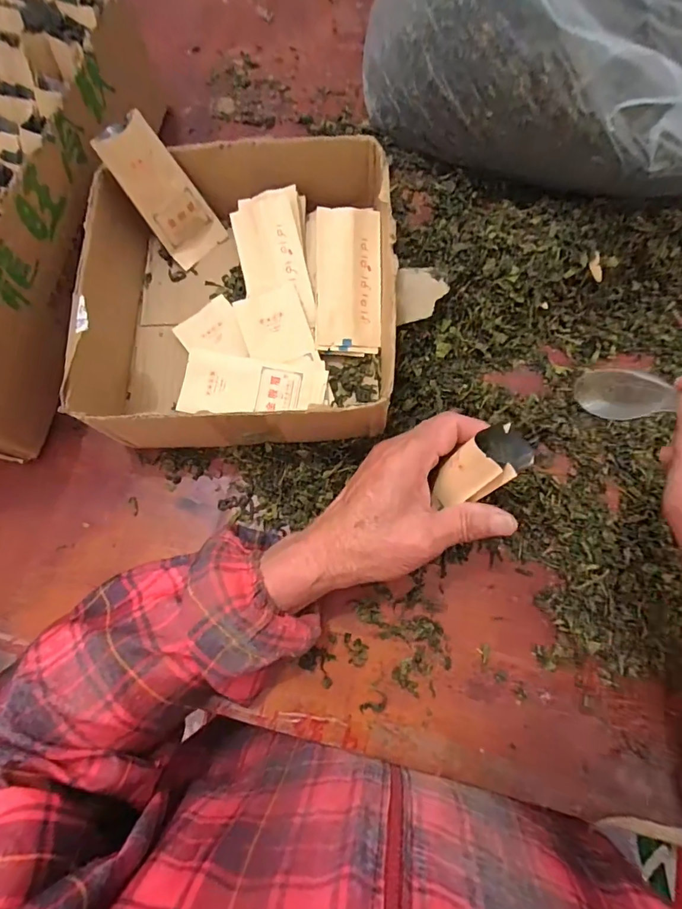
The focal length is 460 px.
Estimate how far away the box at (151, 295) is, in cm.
35.5
